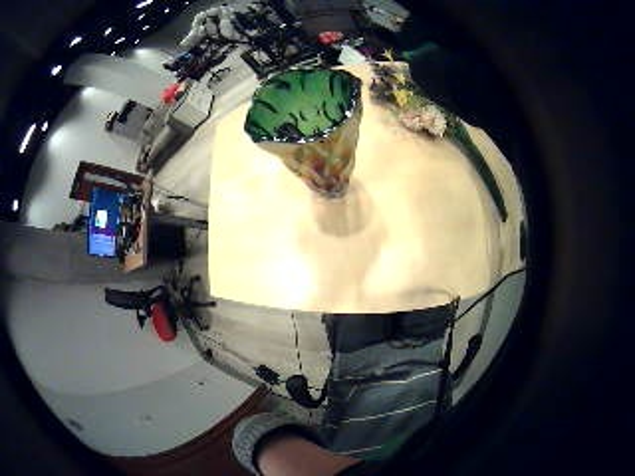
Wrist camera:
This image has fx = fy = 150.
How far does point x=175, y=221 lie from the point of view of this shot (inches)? 39.4
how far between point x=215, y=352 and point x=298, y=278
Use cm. 190.3
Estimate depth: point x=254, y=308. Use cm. 125.1
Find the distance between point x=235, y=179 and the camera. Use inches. 18.0
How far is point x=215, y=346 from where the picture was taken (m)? 1.551
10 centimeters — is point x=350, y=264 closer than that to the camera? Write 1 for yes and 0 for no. 0
